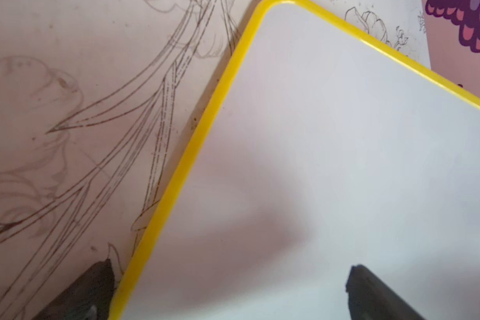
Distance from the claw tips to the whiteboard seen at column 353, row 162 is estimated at 7.7 centimetres.
